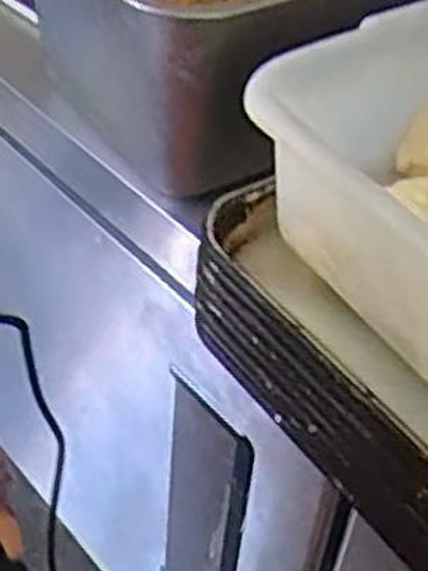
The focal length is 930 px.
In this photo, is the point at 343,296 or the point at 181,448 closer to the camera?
the point at 343,296

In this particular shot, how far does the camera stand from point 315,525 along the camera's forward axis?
664 mm

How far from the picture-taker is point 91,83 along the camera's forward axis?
0.653m

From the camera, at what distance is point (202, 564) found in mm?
884

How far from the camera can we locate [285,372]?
1.518 ft

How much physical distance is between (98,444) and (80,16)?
0.469 metres

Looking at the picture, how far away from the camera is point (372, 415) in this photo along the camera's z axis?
411 mm

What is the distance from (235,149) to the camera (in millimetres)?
586

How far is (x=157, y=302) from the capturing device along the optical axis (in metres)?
0.705

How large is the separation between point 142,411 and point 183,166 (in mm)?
277

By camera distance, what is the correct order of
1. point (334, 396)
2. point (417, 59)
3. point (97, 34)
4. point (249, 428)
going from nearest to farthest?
point (334, 396), point (417, 59), point (97, 34), point (249, 428)

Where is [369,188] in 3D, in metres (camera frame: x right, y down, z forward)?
(0.064, -0.040, 0.394)

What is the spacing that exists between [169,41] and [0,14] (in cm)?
34.4

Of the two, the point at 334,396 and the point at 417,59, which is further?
the point at 417,59

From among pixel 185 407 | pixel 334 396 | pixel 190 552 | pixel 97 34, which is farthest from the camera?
pixel 190 552

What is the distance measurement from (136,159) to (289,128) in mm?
247

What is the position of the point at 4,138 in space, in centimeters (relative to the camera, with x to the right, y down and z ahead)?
(-18.3, -12.8, 81.4)

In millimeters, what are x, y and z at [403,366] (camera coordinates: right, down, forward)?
(89, 39, 443)

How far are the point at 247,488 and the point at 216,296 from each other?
28.1 cm

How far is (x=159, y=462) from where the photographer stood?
85.3cm

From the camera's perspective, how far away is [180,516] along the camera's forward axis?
876 millimetres

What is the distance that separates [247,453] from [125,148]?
0.245 metres
